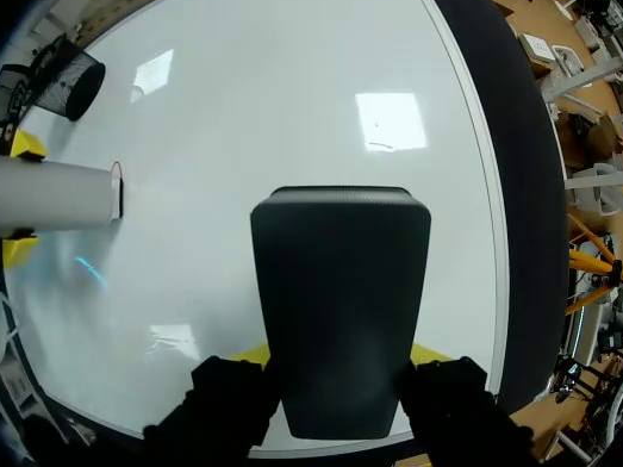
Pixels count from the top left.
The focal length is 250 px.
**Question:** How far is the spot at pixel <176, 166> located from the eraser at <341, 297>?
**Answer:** Just about 17.9cm.

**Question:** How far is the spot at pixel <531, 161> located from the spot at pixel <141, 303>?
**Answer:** Just about 40.1cm.

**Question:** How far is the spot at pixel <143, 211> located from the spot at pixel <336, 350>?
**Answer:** Just about 19.8cm.

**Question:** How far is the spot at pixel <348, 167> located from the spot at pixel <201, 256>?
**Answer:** Just about 13.0cm.

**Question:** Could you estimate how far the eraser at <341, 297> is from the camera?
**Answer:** 7.2cm.

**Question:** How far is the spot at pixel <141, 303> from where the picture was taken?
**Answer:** Somewhere near 18.7cm.

